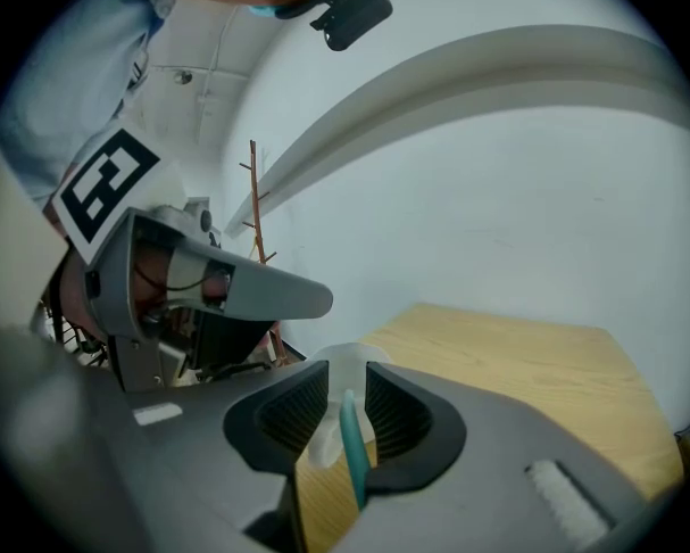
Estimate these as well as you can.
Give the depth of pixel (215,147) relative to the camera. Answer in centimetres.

235.9 cm

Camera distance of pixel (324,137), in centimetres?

66.9 cm

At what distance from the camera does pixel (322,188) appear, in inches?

32.8 in

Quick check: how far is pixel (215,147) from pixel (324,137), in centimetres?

343.6 cm

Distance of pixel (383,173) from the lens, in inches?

22.8 in

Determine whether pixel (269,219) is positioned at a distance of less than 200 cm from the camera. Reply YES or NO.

YES

